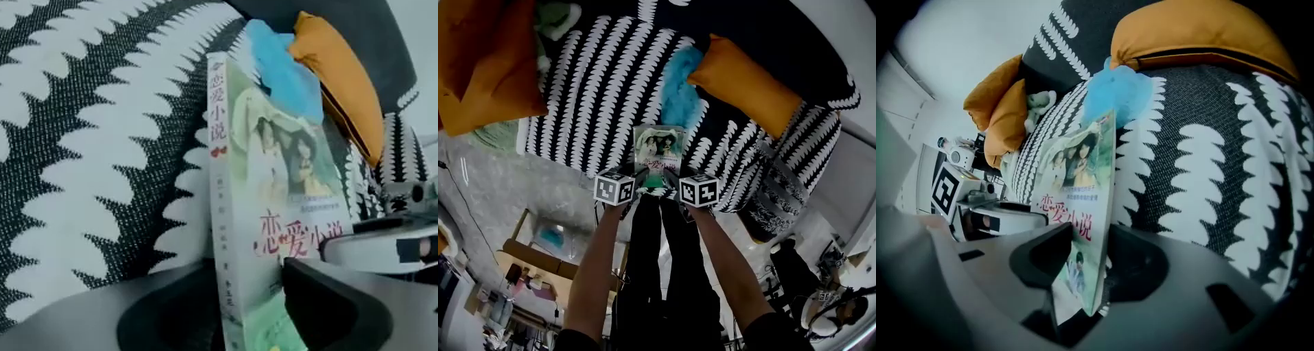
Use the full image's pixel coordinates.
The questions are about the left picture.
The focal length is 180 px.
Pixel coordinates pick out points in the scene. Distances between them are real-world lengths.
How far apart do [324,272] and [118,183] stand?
103 millimetres

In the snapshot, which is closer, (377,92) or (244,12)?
(244,12)

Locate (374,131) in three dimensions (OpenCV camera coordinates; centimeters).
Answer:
(35.8, -10.7, 31.9)

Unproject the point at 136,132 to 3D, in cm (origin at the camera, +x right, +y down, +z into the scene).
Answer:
(-4.6, -2.3, 9.7)

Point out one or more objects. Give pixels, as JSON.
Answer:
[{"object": "book", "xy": [279, 224]}]

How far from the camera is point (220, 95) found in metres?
0.102

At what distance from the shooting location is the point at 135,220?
82 millimetres

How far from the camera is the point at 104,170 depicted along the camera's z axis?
0.270 feet

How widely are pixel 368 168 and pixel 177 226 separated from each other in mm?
483

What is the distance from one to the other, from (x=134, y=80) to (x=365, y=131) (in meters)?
0.431

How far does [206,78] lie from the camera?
0.137m

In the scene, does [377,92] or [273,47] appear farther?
[377,92]

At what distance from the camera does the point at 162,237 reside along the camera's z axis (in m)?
0.087

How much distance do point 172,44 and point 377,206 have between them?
0.487 metres

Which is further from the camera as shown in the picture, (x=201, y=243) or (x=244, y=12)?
(x=244, y=12)

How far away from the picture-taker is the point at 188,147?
0.359ft

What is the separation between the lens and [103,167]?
0.083 metres

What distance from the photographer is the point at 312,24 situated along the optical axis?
0.257m
